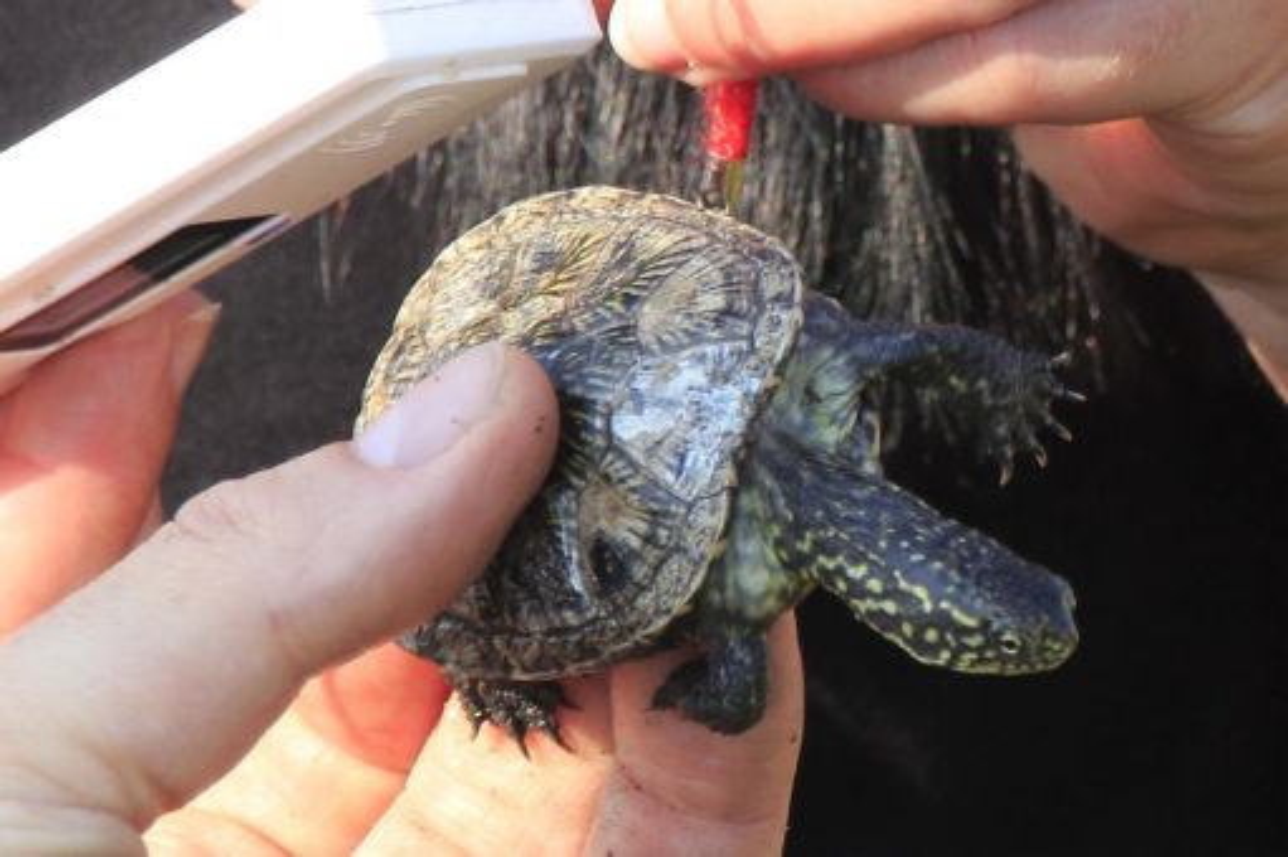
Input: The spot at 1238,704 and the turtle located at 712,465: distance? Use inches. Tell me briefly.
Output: It comes to 5.4 in.
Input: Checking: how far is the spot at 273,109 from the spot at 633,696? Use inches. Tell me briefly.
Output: 3.4 in or so.
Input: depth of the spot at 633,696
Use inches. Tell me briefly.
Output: Maybe 10.4 in.
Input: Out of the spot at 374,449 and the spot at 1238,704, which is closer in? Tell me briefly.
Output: Closer: the spot at 374,449
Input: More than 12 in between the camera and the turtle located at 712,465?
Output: No
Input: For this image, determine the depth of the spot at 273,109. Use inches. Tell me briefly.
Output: 8.4 in from the camera.
